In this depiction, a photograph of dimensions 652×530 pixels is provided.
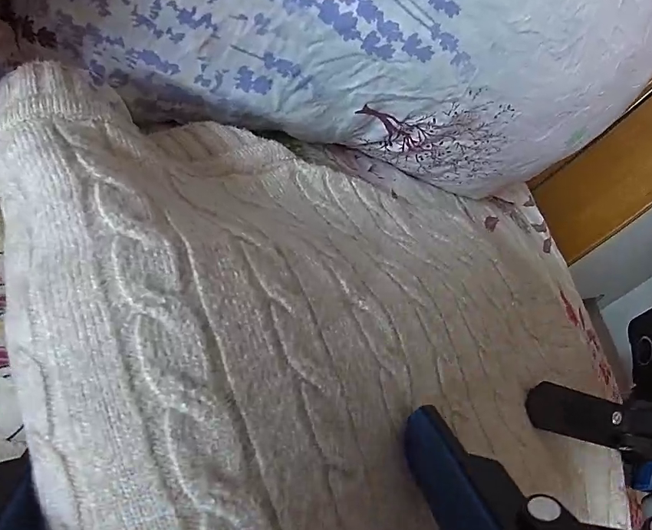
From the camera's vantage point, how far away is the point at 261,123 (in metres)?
0.202

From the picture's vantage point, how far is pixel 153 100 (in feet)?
0.543

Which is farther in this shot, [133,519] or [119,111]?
[119,111]

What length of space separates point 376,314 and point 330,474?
0.179 feet

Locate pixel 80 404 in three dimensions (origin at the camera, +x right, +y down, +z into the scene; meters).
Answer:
(-0.043, 0.024, 0.072)

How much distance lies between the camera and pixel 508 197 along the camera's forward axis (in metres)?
0.476

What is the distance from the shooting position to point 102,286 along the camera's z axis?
84mm

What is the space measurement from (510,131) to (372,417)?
213mm

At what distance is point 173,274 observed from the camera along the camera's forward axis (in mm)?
93

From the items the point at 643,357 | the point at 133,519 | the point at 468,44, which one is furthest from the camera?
the point at 643,357

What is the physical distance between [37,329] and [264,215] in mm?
78

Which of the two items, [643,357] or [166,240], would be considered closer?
[166,240]

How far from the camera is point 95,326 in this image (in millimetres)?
79

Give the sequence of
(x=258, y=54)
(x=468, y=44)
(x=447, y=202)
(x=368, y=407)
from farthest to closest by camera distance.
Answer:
(x=447, y=202)
(x=468, y=44)
(x=258, y=54)
(x=368, y=407)

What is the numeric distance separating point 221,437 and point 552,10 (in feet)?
0.726

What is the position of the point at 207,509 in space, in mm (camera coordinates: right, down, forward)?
(-19, 41, 70)

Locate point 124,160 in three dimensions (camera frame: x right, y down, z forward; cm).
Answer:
(-5.1, -2.8, 11.2)

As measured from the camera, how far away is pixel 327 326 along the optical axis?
0.385ft

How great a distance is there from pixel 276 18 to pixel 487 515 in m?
0.164

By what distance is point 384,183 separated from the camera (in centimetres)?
28.7

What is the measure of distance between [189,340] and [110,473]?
3.0 centimetres

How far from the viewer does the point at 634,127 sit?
1.311 metres
